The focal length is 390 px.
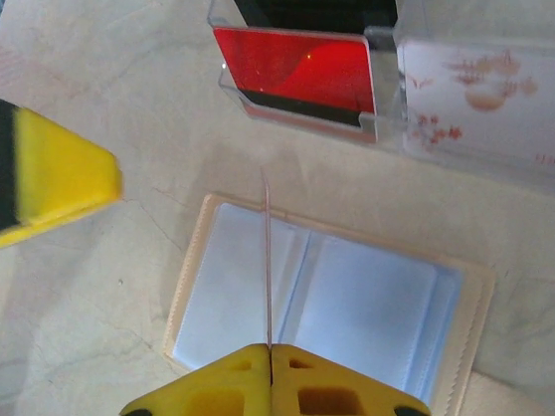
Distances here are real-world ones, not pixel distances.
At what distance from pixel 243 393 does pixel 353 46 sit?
0.435 ft

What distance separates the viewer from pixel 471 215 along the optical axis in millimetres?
166

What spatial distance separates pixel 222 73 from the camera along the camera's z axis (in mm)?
257

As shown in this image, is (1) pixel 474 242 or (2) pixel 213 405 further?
(1) pixel 474 242

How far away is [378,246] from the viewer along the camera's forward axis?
18.4cm

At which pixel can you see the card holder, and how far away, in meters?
(350, 310), 0.177 meters

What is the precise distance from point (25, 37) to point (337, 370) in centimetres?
51.1

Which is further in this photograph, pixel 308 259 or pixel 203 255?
pixel 203 255

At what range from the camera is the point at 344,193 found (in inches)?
7.79

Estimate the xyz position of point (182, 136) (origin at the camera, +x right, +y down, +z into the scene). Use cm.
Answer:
(-6.5, -4.9, 26.7)

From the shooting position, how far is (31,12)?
43.1cm

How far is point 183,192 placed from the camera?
257 mm

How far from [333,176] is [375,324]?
2.98 inches

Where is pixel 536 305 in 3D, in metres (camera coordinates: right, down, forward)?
(0.098, 0.037, 0.149)

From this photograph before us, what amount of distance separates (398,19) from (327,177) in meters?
0.08

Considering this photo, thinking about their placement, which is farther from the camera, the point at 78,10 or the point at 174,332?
the point at 78,10

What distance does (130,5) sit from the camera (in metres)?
0.33

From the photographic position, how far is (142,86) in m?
0.30
